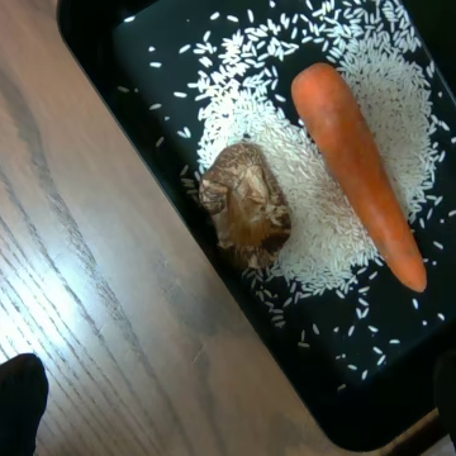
The carrot should sit in the middle of the final image. Trimming is not allowed, only adding canvas: which side, left or right? right
If the carrot were pushed a little toward the right edge of the frame, would it get farther from the centre? yes
